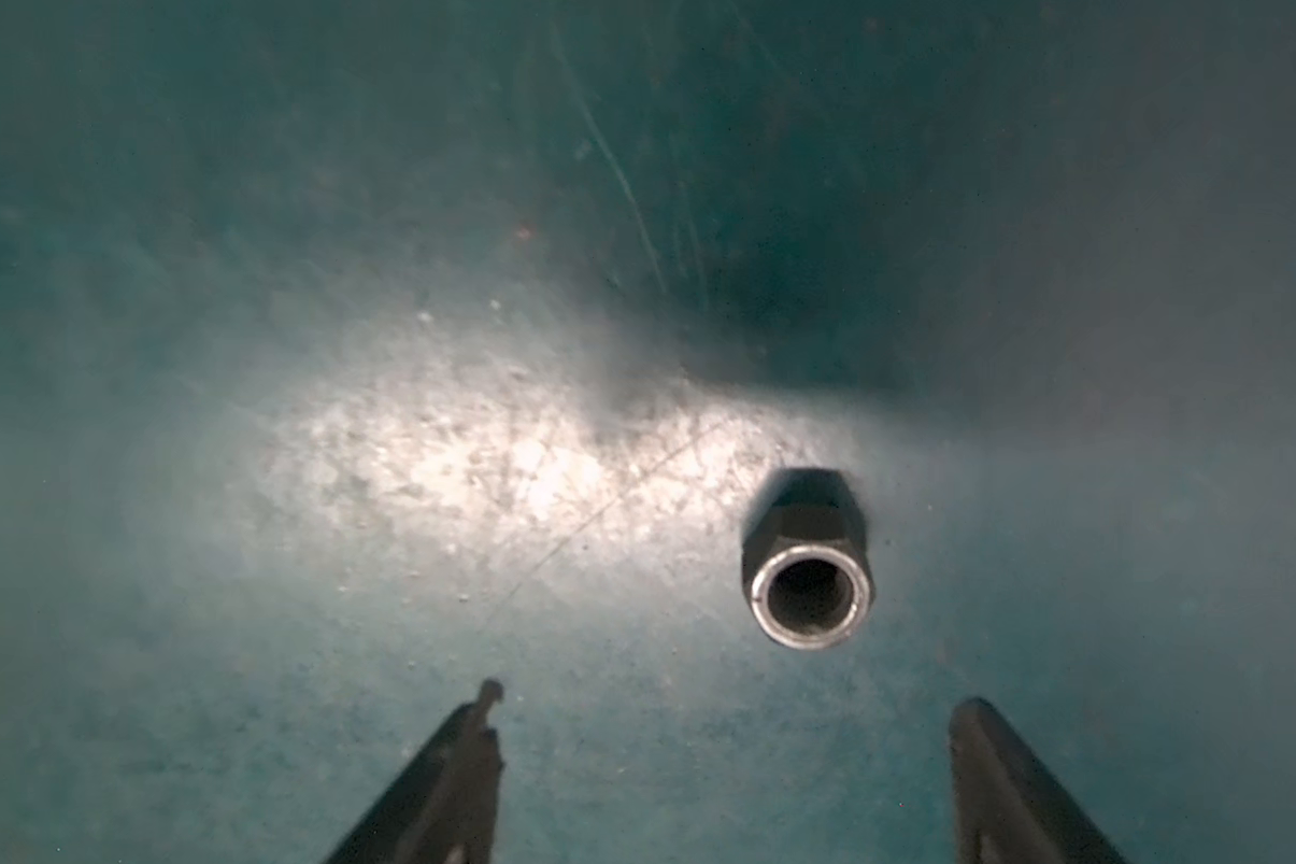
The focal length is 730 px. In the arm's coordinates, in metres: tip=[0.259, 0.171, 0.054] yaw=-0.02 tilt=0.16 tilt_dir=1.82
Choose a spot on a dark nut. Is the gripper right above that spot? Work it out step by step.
Dark nut: pixel (806, 556)
Going straight down, the gripper lands at: (721, 540)
Offset right in the picture ≈ 0.015 m
Offset up in the picture ≈ 0.005 m (as if seen from straight overhead; perspective puts the point's pixel below the landing spot)
Picture right, in the arm's axes = (cos(yaw), sin(yaw)) = (cos(-0.02), sin(-0.02)) = (1.000, -0.020)
Picture up, in the arm's axes = (-sin(yaw), cos(yaw)) = (0.020, 1.000)
Move = offset right * picture right + offset up * picture up = 0.015 * (1.000, -0.020) + 0.005 * (0.020, 1.000) = (0.015, 0.005) m
Goal = tip + move = (0.259, 0.171) + (0.015, 0.005) = (0.274, 0.176) m
Length of the move = sqrt(0.015^2 + 0.005^2) = 0.016 m
Lined up (within 0.02 m)? 0.016 < 0.02, so yes
